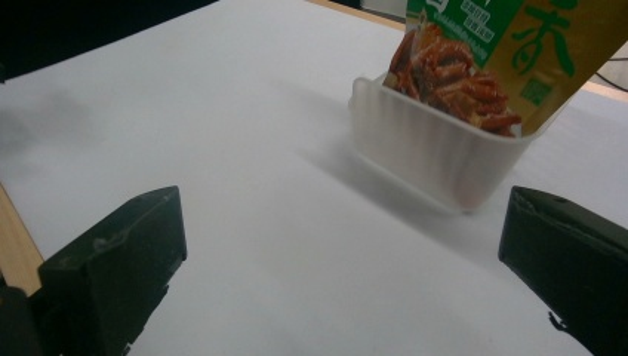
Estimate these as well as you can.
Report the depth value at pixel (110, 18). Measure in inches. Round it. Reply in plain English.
Relative to the camera, pixel (110, 18) sits at a depth of 28 in.
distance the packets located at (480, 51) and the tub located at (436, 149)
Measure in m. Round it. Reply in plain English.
The distance separating the packets located at (480, 51) and the tub located at (436, 149) is roughly 0.07 m.
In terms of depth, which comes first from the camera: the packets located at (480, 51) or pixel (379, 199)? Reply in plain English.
Of the packets located at (480, 51) and pixel (379, 199), the lower depth value goes to the packets located at (480, 51).
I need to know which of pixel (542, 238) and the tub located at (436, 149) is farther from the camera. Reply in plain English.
Of pixel (542, 238) and the tub located at (436, 149), the more distant from the viewpoint is the tub located at (436, 149).
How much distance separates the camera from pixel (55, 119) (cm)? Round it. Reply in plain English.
The distance from the camera to pixel (55, 119) is 38 cm.
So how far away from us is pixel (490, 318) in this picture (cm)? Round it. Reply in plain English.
The z-distance from the camera to pixel (490, 318) is 22 cm.
